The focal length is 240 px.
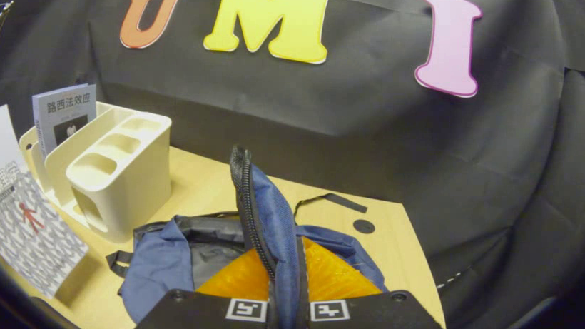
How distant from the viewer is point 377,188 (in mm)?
599

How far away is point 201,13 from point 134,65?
326mm

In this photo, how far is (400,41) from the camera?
0.415m

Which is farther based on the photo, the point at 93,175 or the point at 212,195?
the point at 212,195

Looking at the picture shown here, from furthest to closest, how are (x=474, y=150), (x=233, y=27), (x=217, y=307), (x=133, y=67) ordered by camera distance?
(x=133, y=67), (x=233, y=27), (x=474, y=150), (x=217, y=307)

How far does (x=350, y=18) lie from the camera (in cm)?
43.5

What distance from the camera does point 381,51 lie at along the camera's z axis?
43.9 centimetres

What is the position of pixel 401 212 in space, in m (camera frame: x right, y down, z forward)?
(0.300, 0.151, 0.584)

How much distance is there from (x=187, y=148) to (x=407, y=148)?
0.633 m

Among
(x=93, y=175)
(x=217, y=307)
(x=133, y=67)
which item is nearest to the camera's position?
(x=217, y=307)

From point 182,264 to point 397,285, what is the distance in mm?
368

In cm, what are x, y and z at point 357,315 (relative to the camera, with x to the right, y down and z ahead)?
(2.2, 5.9, 6.1)

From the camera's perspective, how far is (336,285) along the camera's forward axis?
0.091m

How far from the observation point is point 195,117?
0.625 m

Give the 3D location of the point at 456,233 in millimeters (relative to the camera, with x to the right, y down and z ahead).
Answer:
(479, 235, 531)

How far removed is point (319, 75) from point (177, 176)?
456 millimetres

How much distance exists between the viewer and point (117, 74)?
2.102ft

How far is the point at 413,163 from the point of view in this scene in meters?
0.534

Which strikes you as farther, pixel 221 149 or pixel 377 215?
pixel 221 149

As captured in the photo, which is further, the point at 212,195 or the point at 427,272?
the point at 212,195

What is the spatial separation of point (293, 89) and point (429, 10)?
0.418 m

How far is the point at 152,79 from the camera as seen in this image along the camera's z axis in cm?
61.7

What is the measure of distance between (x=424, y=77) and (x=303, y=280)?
50.7cm
